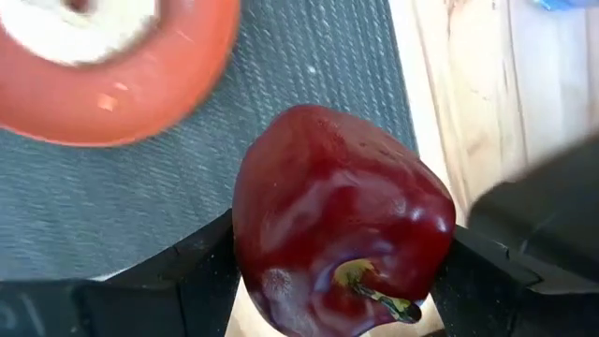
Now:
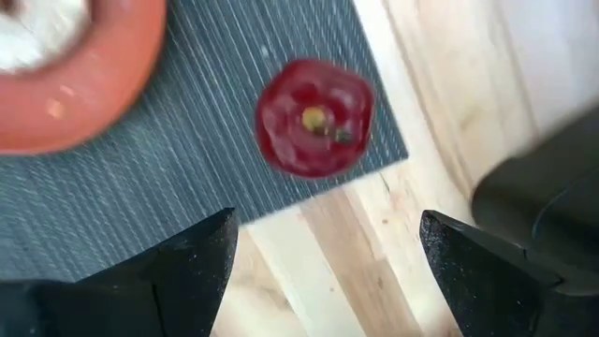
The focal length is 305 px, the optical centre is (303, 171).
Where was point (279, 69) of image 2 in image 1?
[323, 90]
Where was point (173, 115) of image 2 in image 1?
[220, 119]
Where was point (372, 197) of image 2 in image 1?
hidden
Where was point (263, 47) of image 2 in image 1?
[311, 67]
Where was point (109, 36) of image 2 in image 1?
[172, 40]
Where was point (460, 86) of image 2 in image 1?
[472, 118]
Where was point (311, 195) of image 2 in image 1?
hidden
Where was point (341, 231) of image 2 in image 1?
hidden
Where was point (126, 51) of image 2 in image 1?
[188, 57]
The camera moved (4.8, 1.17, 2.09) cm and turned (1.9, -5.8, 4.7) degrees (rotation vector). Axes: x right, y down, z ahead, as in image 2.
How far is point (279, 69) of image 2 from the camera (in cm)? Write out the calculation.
Same point in image 1: (323, 90)
Lens distortion: small
Without the rotation = (323, 90) rotated by (-1.9, 5.8, -4.7) degrees = (348, 97)
Disparity in x = 348 - 279 = 69 px
Pixels from centre = 348 - 303 = 45 px
Depth = (focal length * move right - pixels from centre * move ahead) / disparity = (305 * 4.8 - 45 * 2.09) / 69 = (1464 - 94.05) / 69 = 1369.95 / 69 = 19.9 cm
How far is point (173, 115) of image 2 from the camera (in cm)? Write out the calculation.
Same point in image 1: (220, 119)
Lens distortion: small
Without the rotation = (220, 119) rotated by (-1.9, 5.8, -4.7) degrees = (249, 136)
Disparity in x = 249 - 173 = 76 px
Pixels from centre = 249 - 303 = -54 px
Depth = (focal length * move right - pixels from centre * move ahead) / disparity = (305 * 4.8 - (-54) * 2.09) / 76 = (1464 - (-112.86)) / 76 = 1576.86 / 76 = 20.7 cm
